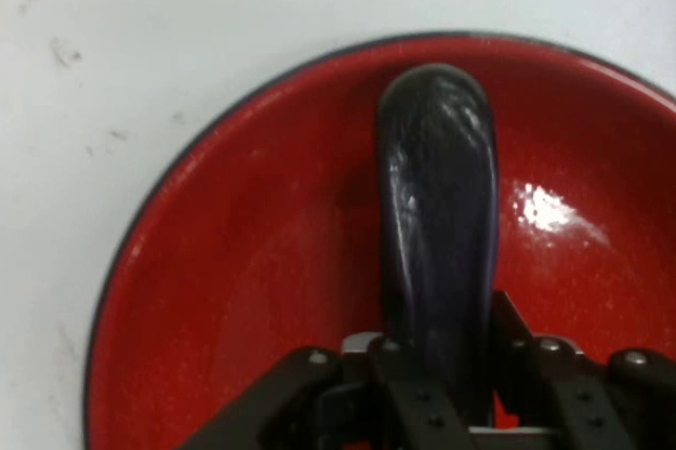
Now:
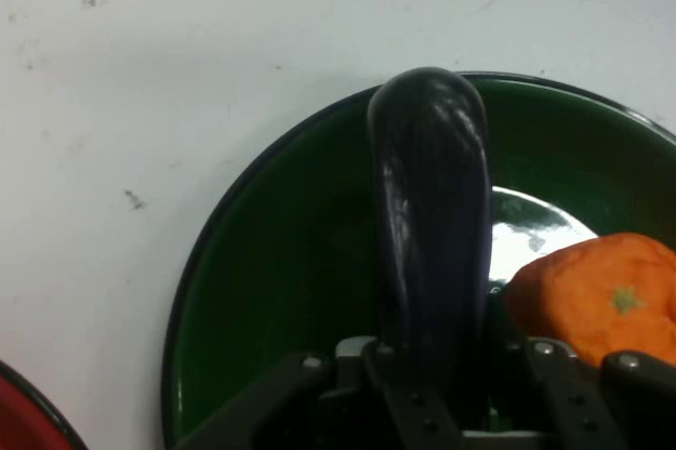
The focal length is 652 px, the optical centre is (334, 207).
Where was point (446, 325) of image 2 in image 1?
moved
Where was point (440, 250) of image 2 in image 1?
moved
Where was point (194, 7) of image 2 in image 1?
out of view
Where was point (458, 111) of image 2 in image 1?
moved
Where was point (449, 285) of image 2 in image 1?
moved
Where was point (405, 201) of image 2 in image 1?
moved
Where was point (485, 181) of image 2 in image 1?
moved
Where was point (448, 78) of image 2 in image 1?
moved
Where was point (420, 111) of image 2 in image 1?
moved
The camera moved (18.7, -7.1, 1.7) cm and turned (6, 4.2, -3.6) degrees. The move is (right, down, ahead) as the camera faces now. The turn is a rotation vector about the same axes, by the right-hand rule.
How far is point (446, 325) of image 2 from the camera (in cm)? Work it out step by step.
In image 1: it moved, so can't triangulate
Estimated depth ~ 16.0 cm
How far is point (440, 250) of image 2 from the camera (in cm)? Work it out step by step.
In image 1: it moved, so can't triangulate
Estimated depth ~ 15.9 cm
